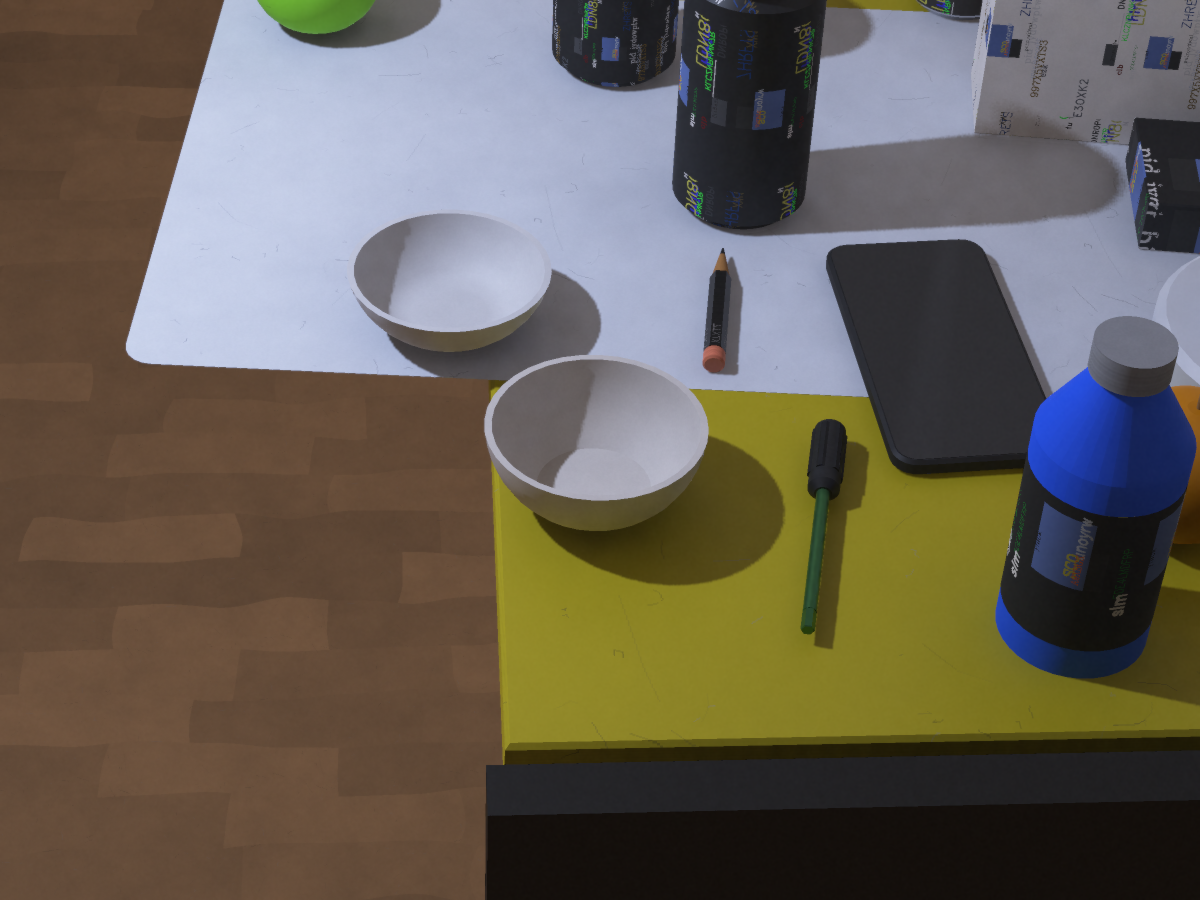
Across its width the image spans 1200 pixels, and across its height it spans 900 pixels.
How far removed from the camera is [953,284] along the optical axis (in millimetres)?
1099

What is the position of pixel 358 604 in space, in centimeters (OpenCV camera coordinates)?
(-22.0, 14.0, 219.0)

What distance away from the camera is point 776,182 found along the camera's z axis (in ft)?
3.67

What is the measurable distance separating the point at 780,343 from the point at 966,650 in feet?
0.65

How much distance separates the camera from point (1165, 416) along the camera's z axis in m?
0.86

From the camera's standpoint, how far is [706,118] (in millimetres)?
1100

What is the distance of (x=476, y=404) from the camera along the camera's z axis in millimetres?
2409

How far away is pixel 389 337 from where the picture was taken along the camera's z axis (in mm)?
1068

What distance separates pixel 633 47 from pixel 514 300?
195mm

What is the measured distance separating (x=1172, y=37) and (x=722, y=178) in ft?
0.78

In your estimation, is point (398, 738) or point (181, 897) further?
point (398, 738)

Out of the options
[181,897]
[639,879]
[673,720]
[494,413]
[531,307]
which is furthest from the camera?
[181,897]

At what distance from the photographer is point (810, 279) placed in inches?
43.78

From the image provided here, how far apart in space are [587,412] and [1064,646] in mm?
225

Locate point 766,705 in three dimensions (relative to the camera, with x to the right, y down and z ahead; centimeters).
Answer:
(6.3, 9.6, 90.9)

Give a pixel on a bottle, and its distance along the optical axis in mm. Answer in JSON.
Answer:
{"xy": [1098, 507], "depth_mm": 869}

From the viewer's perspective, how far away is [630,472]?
1.00 meters

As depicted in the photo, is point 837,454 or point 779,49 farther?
point 779,49
